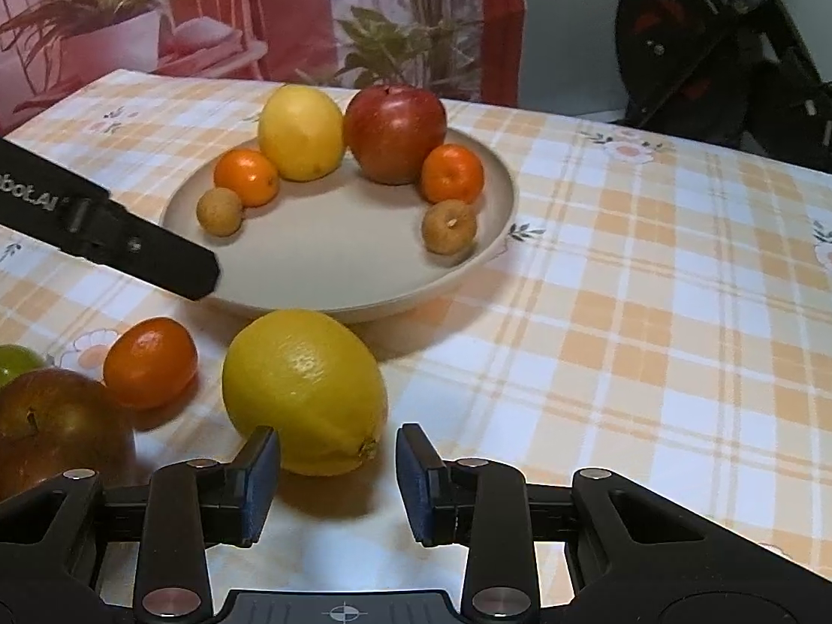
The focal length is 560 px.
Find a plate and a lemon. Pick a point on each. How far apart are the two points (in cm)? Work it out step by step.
Plate: at (336, 247), depth ≈ 29.9 cm
Lemon: at (298, 372), depth ≈ 15.0 cm
Gap across the image ≈ 5.0 cm
Depth gap = 29.9 − 15.0 = 14.9 cm
Distance = √(gap across the image² + depth gap²) = √(5.0² + 14.9²) = 15.7 cm
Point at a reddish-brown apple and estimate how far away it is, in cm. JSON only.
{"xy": [394, 125], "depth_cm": 29.7}
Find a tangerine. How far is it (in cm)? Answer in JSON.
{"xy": [240, 169], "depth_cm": 32.1}
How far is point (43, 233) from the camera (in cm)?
12.3
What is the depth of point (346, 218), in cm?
31.7
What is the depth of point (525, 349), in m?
0.234
